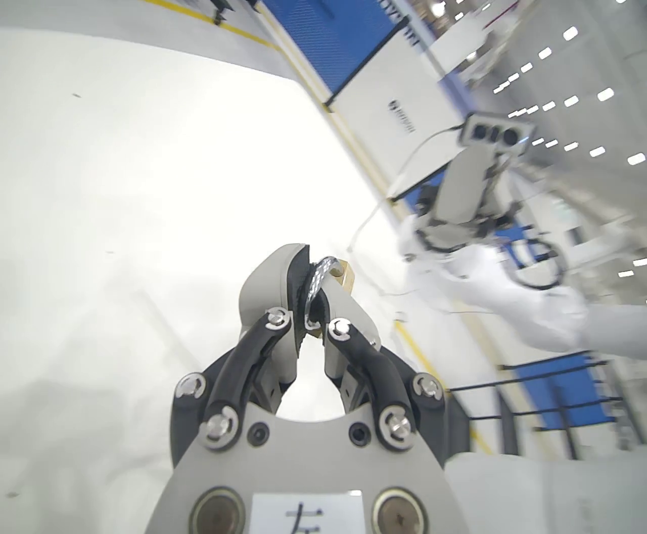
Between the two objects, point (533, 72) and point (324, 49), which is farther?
point (533, 72)

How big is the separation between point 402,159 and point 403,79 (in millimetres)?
784

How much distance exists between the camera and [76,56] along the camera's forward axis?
217mm

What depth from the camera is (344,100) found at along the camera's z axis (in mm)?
2715

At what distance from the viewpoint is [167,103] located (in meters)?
0.28

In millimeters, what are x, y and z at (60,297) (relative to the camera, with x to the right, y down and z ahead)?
(-174, 21, 155)

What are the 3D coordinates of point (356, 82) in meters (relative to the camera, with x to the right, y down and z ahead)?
(0.465, -2.027, 2.567)

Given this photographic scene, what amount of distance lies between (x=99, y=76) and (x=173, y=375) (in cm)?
31.3

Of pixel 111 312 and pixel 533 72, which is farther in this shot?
pixel 533 72

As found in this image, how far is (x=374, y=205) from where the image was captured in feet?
2.27

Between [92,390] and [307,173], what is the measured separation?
43.8cm

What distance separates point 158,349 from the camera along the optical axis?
18.7cm

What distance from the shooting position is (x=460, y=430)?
1765 millimetres

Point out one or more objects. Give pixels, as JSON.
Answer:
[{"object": "silver shackle", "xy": [319, 274]}]

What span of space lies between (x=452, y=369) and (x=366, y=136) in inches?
107.14

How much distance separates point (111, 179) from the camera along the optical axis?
0.21m

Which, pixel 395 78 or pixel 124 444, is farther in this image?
pixel 395 78

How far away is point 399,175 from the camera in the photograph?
286.7cm
